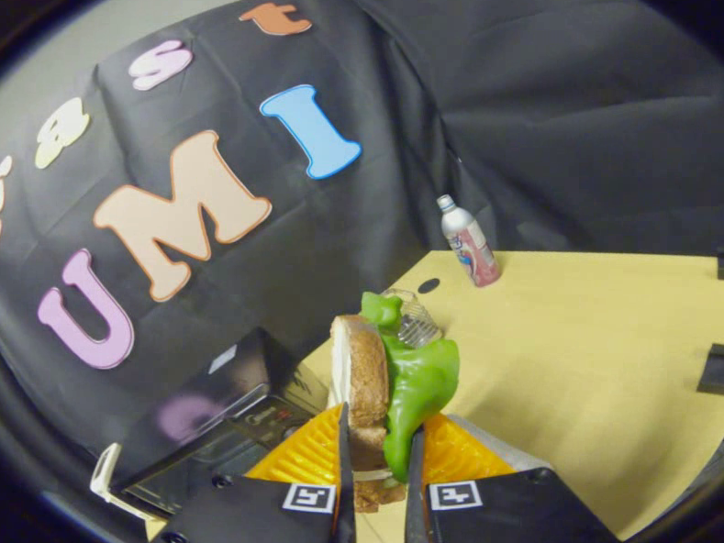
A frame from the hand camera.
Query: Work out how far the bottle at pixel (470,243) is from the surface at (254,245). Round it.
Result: Roughly 46 cm.
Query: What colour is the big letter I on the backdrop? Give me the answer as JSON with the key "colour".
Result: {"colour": "blue"}
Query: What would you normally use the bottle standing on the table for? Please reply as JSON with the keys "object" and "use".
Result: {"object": "bottle", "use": "holding a drink"}
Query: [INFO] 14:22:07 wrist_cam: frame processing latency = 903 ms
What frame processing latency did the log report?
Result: The log reported a frame processing latency of 903 ms.
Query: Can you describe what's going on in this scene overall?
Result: A gripper with orange fingers is holding what looks like a slice of bread and a green leafy piece above a pale yellow table. A bottle stands on the table and a dark, boxy appliance sits to the left. Black fabric hangs behind it all, decorated with colourful cut-out letters.
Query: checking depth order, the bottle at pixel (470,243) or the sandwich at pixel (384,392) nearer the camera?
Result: The sandwich.
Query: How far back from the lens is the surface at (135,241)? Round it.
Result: Roughly 54 cm.
